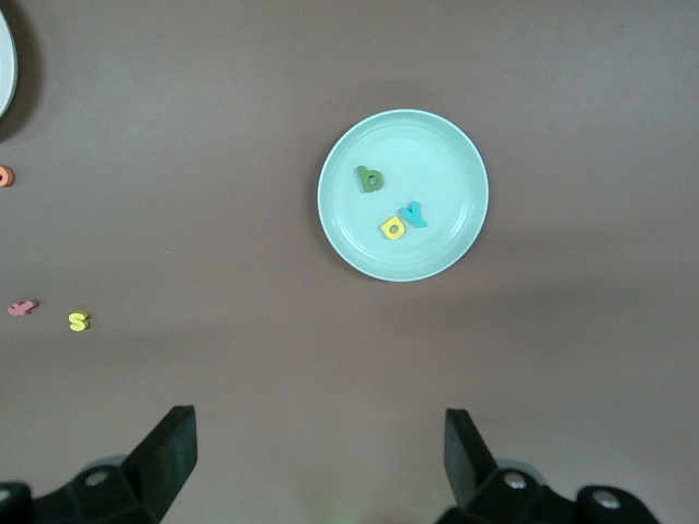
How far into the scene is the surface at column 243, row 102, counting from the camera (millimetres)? Around 486 millimetres.
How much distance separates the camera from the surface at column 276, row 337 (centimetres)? 55.7 centimetres, roughly.
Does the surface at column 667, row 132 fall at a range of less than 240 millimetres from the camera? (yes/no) No
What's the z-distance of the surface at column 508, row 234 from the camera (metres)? I'd say 0.528 metres.
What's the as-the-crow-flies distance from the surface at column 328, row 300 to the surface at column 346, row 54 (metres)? Around 0.293 metres, point to point.
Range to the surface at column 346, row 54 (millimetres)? Roughly 475 millimetres.
